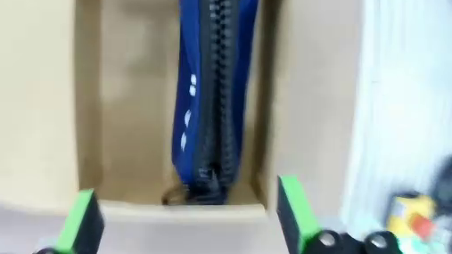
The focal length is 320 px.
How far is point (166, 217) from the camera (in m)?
0.288
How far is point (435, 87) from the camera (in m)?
0.487
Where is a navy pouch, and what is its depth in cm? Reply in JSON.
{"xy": [214, 86], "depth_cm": 26.3}
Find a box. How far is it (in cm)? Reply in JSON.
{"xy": [130, 78], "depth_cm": 35.3}
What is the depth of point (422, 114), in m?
0.495
